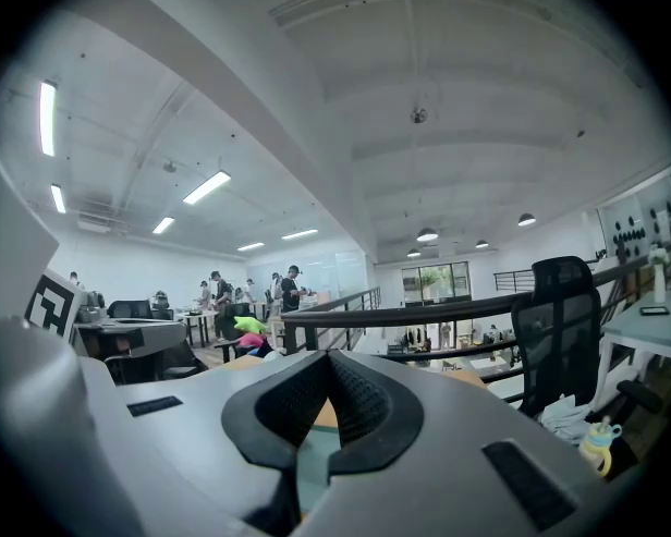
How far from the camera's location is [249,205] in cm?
415.4

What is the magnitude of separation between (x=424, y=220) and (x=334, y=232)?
3.234 m

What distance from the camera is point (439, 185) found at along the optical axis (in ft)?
11.894

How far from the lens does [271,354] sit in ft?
2.485

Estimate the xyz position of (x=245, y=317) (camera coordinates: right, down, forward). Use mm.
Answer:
(-1017, 557, 1691)

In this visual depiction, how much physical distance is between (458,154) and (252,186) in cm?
459.0

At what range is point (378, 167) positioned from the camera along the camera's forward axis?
123.32 inches

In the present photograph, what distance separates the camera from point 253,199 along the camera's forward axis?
3.962m

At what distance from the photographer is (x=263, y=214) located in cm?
478.6

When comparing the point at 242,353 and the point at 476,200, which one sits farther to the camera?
the point at 476,200

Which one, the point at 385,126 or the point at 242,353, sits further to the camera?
the point at 385,126

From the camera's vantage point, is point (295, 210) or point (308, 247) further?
point (308, 247)

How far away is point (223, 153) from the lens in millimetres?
2244

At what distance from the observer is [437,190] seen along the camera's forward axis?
378.7cm

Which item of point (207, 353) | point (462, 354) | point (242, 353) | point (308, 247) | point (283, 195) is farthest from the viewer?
point (308, 247)

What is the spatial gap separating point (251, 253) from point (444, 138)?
7007mm

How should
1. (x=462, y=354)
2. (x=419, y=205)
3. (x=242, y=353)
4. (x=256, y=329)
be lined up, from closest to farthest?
(x=462, y=354), (x=242, y=353), (x=256, y=329), (x=419, y=205)

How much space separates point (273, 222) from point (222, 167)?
2.907 metres

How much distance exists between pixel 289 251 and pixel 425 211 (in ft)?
16.223

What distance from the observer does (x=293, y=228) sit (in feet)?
19.183

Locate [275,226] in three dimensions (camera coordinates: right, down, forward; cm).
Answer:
(-219.4, -154.8, 568.8)

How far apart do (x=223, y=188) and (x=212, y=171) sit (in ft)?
2.160

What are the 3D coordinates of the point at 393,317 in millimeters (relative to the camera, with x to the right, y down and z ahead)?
(268, 225, 720)
